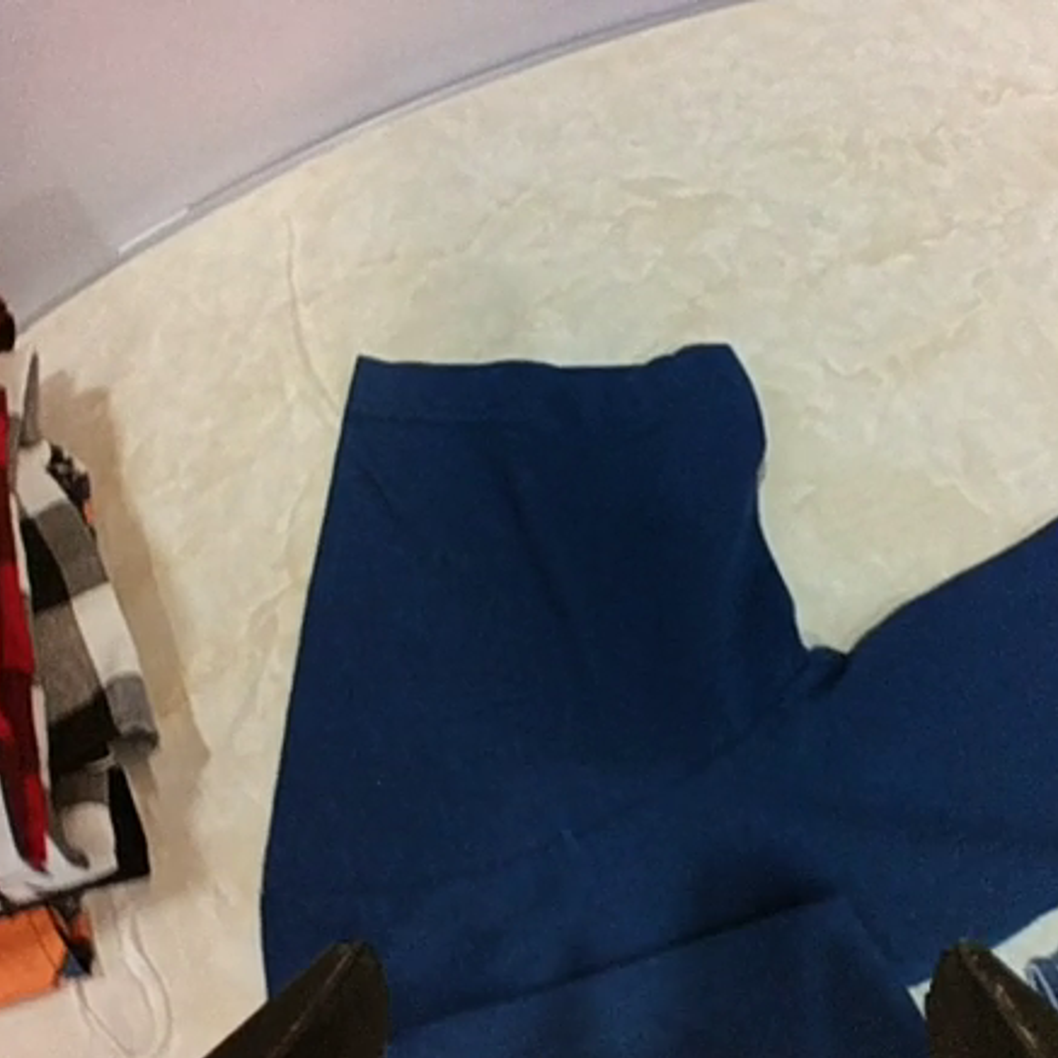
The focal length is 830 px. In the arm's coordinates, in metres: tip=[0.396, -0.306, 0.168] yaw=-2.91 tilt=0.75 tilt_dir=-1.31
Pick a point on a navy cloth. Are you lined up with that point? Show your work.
Navy cloth: at (640, 836)
Spot straight below the gripper: (666, 892)
Error right in the picture ≈ -0.009 m
Error up in the picture ≈ 0.019 m
Picture right, in the arm's axes = (cos(yaw), sin(yaw)) = (cos(-2.91), sin(-2.91)) = (-0.973, -0.230)
Picture up, in the arm's axes = (-sin(yaw), cos(yaw)) = (0.230, -0.973)
Move = error right × picture right + error up × picture up = -0.009 × (-0.973, -0.230) + 0.019 × (0.230, -0.973) = (0.013, -0.016) m
New position = tip + move = (0.396, -0.306) + (0.013, -0.016) = (0.409, -0.322) m
Length of the move = √(0.013² + (-0.016)²) = 0.021 m
Lined up (within 0.02 m)? 0.021 ≥ 0.02, so no
